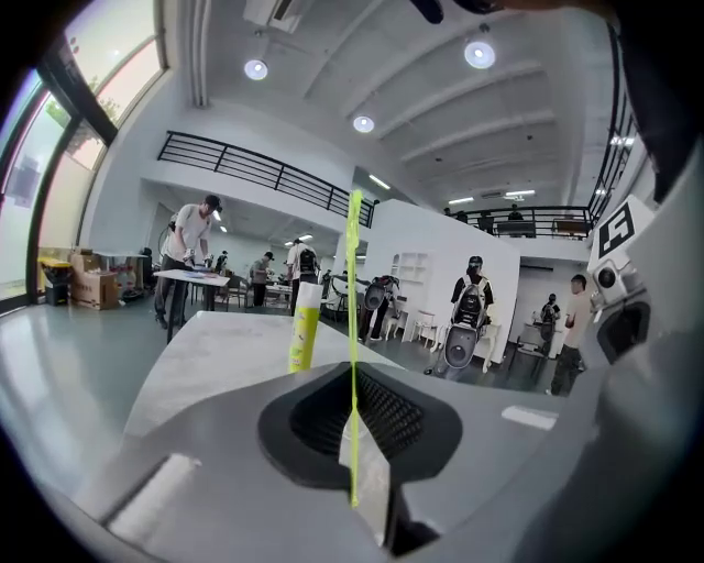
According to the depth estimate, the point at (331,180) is 450 centimeters from the camera.
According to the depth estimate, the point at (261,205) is 334 centimeters from the camera.
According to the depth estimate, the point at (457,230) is 303 centimeters from the camera.
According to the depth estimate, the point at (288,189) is 384 centimeters from the camera.
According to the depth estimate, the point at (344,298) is 373 centimeters from the camera.
